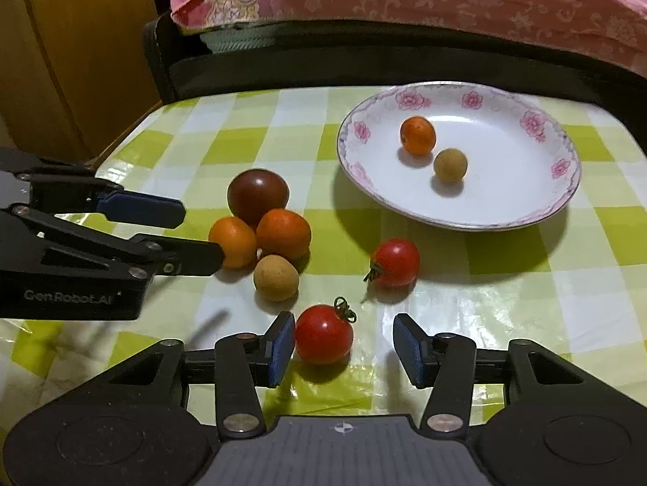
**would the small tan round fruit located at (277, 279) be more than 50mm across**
No

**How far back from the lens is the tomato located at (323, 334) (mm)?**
150

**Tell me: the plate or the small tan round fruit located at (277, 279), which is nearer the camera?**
small tan round fruit

